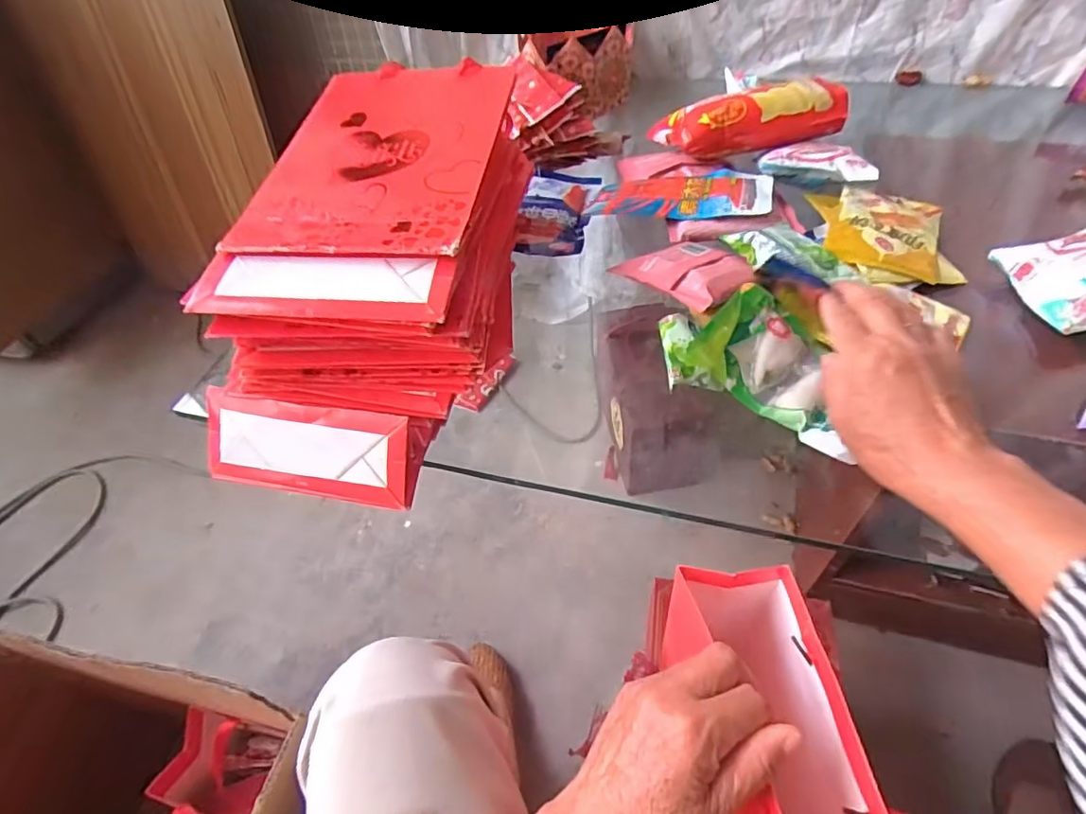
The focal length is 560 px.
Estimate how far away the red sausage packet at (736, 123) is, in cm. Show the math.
Edges: (647, 138), (849, 98)
Physical size ≈ 24.5 cm
Size in the image = √((849 - 647)² + (138 - 98)²) = 206 px
Distance = focal length · physical size / size in the image = 560 · 24.5 / 206 = 66.6 cm
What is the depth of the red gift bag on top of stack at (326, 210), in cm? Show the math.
Edges: (185, 312), (512, 72)
Physical size ≈ 33.1 cm
Size in the image = √((512 - 185)² + (312 - 72)²) = 406 px
Distance = focal length · physical size / size in the image = 560 · 33.1 / 406 = 45.7 cm
